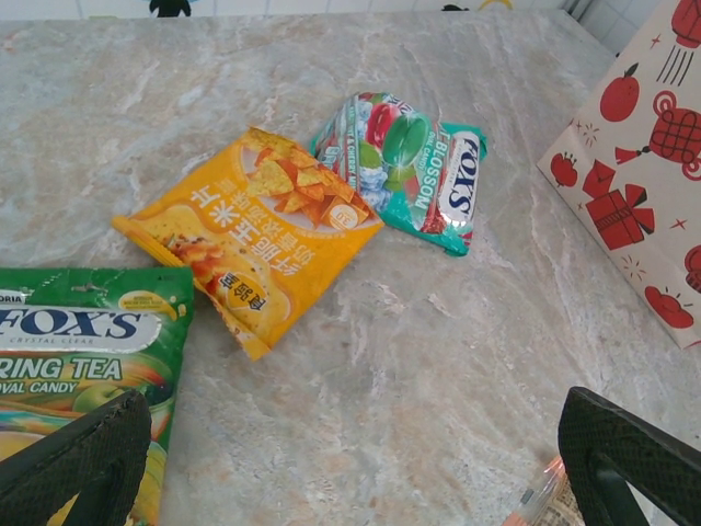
Is the green packet located at (77,351) farther left than the robot hand? (Y/N)

Y

For avoiding the yellow-orange packet located at (252,236), which lateral direction is correct for the gripper?

right

If I jog the gripper right, will it be heading toward the small orange bar? (Y/N)

Y

